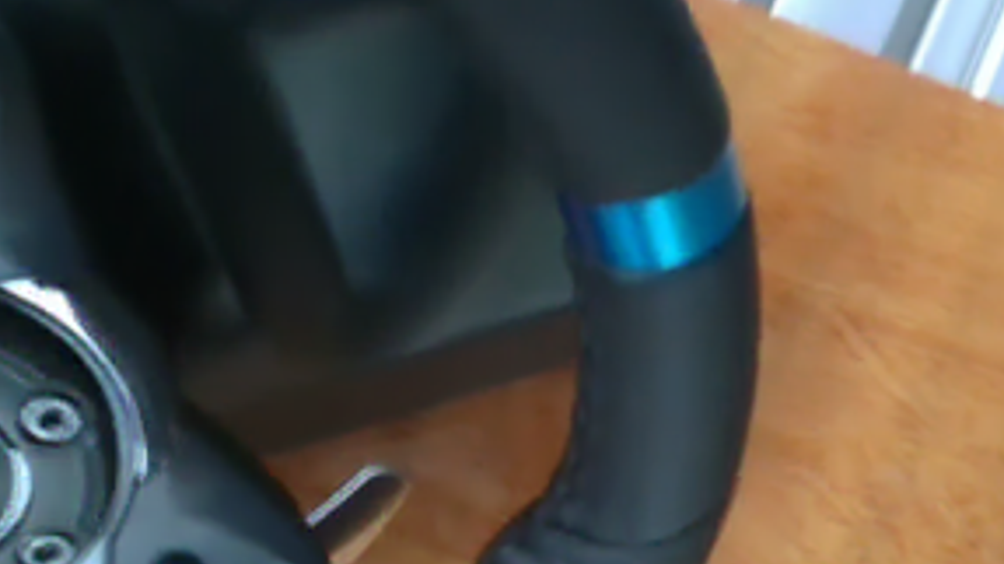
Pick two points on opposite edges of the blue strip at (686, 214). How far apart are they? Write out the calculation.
Physical span ~ 2.5 cm
Opposite edges: (581, 251), (747, 194)
Span in the image = sqrt((747 - 581)**2 + (251 - 194)**2) = 176 px
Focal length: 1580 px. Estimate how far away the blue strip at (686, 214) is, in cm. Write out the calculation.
Depth = focal length * physical span / span in the image = 1580 * 2.5 / 176 = 22.4 cm
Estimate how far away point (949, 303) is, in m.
0.413
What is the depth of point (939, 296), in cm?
41.3
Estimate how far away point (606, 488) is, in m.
0.264
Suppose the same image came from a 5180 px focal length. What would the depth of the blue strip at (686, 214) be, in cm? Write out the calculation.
Depth = focal length * physical span / span in the image = 5180 * 2.5 / 176 = 73.6 cm
